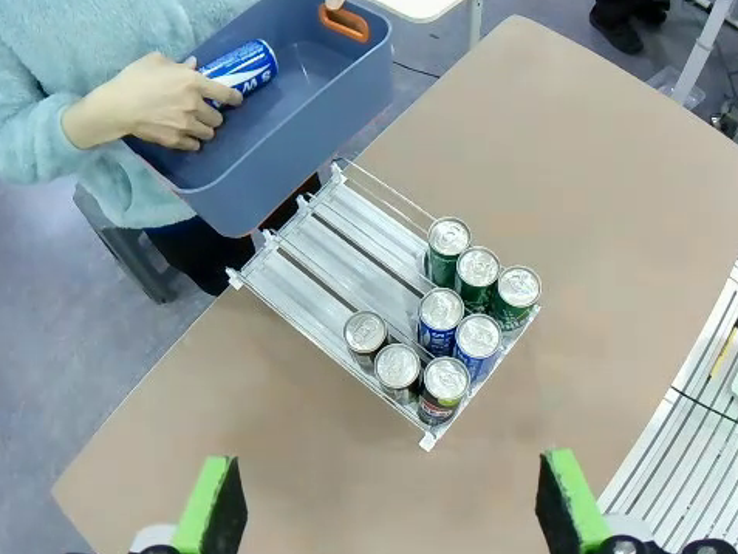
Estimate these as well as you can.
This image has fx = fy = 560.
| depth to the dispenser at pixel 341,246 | 81.8 cm |
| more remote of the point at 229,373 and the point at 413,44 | the point at 413,44 |
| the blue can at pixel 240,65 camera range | 60.7 cm |
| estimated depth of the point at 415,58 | 219.0 cm |
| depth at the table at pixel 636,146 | 85.5 cm |
